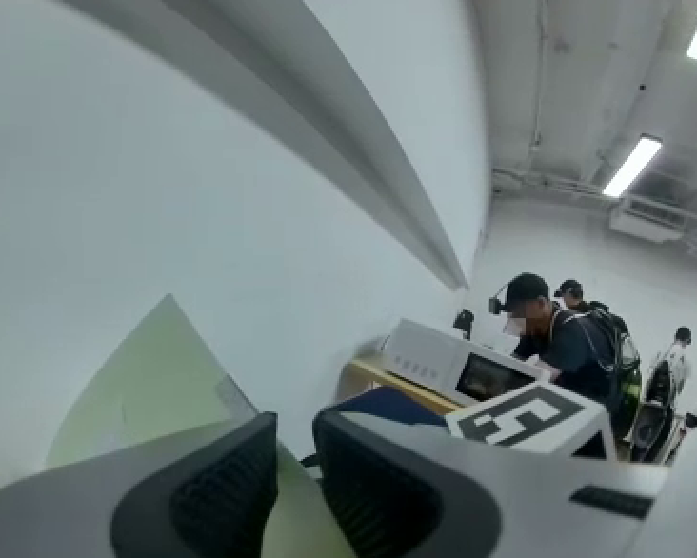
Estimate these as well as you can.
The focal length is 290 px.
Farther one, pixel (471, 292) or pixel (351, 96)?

Pixel (471, 292).

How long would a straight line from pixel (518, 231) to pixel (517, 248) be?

0.27 m.

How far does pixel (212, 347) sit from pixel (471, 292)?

4.31 m.

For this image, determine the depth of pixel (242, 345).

0.67 m.

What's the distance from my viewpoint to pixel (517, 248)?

4.15 m.

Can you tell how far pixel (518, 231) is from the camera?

4.17 m.

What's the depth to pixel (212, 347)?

0.58 m.

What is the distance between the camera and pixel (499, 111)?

2.50 m.

